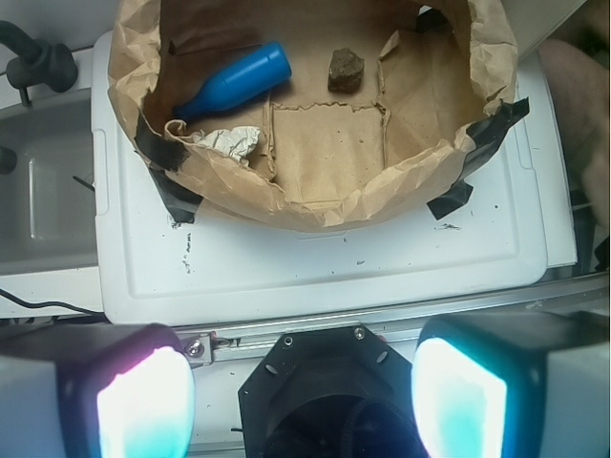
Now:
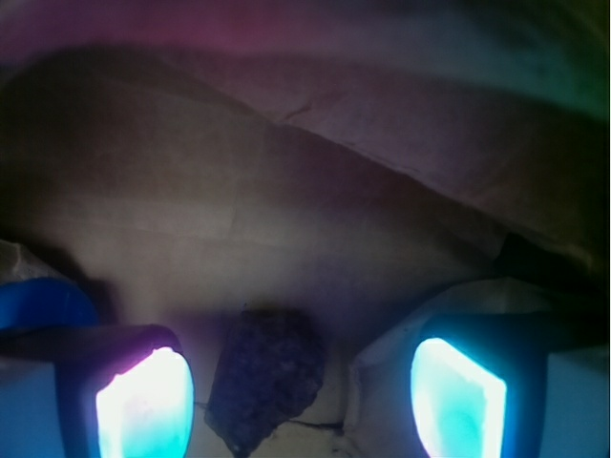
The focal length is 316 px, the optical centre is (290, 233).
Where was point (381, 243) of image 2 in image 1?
[378, 35]
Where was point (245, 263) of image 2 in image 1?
[333, 50]
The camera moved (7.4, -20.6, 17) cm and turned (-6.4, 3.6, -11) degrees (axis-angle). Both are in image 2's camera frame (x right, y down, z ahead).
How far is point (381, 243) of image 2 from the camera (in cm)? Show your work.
Match in image 1: (378, 35)
Lens distortion: too large to triangulate
Depth by eye ~ 10.5 cm
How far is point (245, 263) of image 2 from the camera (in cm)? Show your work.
Match in image 1: (333, 50)
Lens distortion: small
Corrected for the turn = (333, 50) rotated by (6.4, -3.6, 11) degrees = (355, 13)
Shift in y = 13 - 263 = -250 px
Pixels from centre = 13 - 233 = -220 px
Depth = (focal length * move down - pixels from centre * move ahead) / shift = (316 * (-20.6) - (-220) * 17) / (-250) = (-6509.6 - (-3740)) / (-250) = -2769.6 / (-250) = 11.1 cm
